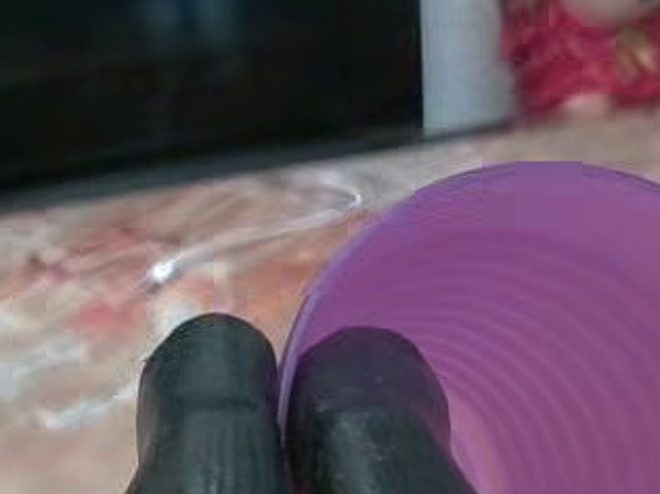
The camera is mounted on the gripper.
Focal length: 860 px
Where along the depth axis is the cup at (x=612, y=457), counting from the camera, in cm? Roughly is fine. 13
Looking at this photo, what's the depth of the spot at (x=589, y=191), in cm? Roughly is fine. 12
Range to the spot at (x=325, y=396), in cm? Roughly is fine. 9
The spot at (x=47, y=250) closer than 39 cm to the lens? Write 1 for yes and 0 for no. 0
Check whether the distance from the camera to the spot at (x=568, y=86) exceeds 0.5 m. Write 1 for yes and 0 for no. 1
